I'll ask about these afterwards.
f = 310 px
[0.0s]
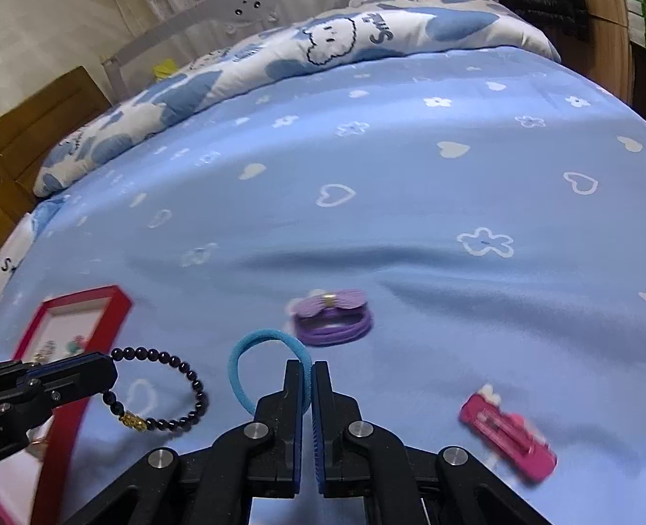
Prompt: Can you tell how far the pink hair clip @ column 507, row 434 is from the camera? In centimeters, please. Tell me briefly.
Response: Around 10.8 cm.

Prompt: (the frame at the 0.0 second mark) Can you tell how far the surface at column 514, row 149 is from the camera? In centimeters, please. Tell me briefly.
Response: Close to 26.8 cm.

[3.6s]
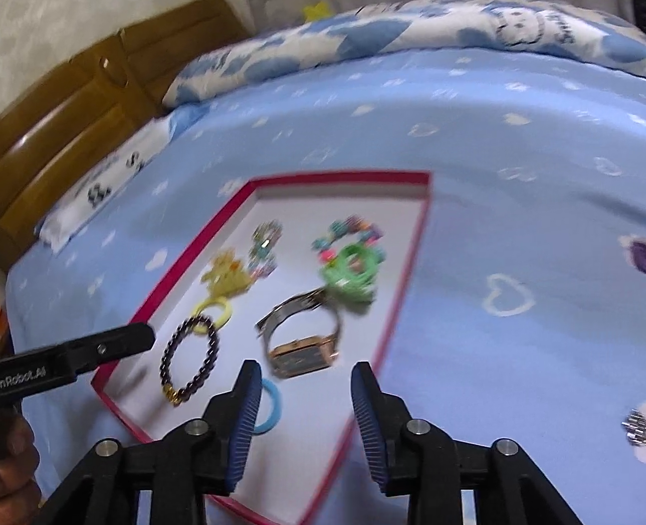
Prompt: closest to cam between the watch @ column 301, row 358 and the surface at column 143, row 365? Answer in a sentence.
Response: The watch @ column 301, row 358 is the nearer one.

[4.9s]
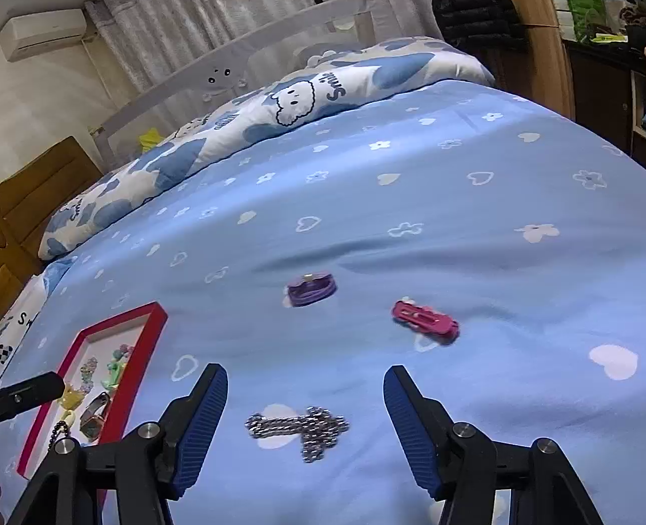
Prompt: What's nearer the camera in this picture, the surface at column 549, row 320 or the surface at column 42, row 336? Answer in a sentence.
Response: It's the surface at column 549, row 320.

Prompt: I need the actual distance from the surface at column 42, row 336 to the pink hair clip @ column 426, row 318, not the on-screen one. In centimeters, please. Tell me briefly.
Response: Roughly 90.8 cm.

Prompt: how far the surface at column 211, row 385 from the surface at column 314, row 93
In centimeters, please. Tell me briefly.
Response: About 99.0 cm, straight-line.

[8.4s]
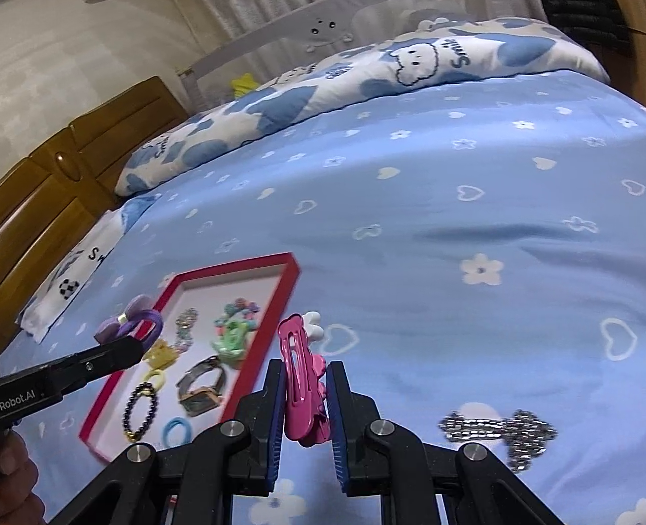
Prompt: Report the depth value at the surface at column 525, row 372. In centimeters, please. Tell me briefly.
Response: About 17.4 cm.

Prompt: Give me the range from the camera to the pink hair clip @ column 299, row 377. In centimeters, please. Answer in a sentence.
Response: It's roughly 11.5 cm from the lens.

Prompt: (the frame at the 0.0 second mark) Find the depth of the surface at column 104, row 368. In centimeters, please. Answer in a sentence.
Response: That's 12.4 cm.

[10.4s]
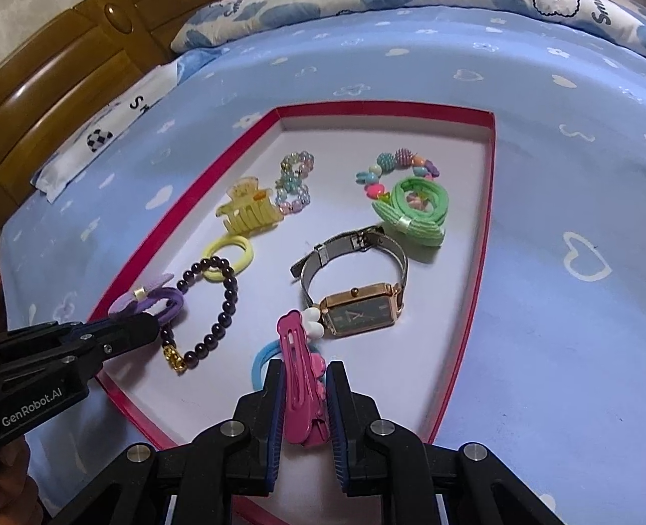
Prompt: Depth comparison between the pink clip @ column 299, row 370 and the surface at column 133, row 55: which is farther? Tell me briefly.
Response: Probably the surface at column 133, row 55.

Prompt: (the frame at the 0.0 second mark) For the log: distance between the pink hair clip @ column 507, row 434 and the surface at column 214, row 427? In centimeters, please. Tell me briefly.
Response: Looks like 16.4 cm.

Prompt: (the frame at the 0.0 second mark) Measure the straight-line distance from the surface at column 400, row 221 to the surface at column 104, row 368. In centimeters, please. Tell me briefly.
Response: approx 22.8 cm

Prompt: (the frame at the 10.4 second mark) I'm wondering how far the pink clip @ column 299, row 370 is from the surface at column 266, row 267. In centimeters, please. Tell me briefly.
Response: About 8.5 cm apart.

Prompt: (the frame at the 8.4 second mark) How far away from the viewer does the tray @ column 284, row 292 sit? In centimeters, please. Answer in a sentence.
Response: The tray @ column 284, row 292 sits about 32.8 cm away.

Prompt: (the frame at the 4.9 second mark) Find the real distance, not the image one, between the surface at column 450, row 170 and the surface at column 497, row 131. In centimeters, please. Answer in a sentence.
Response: My estimate is 16.3 cm.

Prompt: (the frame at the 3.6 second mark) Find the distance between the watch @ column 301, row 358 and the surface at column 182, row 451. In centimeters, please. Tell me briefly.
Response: Looks like 11.8 cm.

